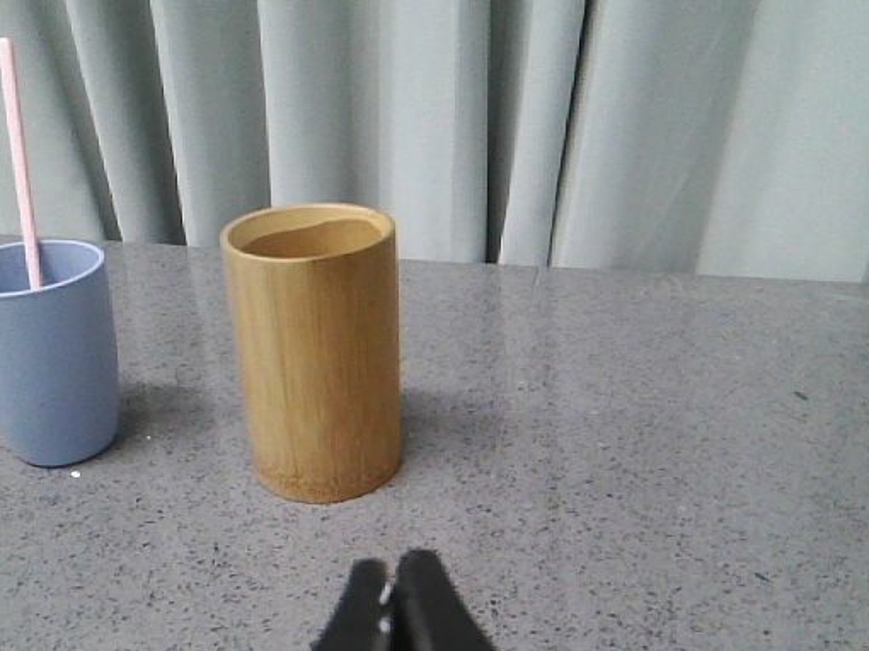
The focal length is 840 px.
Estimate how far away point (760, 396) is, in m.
0.496
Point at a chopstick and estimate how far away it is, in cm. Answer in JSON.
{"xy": [16, 157], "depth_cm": 44.0}
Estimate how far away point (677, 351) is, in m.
0.550
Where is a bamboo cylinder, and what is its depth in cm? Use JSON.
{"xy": [314, 351], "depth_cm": 37.1}
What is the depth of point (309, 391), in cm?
38.1
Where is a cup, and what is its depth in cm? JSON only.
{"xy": [33, 351], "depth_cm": 40.3}
